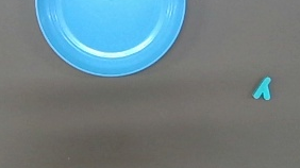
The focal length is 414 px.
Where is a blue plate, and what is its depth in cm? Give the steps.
Pixel: (62, 38)
Opposite edges: (35, 1), (186, 1)
Size in the image = 186 - 35 = 151 px
Physical size: about 19.8 cm
Depth = focal length * physical size / size in the image = 414 * 19.8 / 151 = 54.3 cm
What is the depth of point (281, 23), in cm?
56.5
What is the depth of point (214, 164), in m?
0.59
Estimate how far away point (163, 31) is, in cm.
55.7
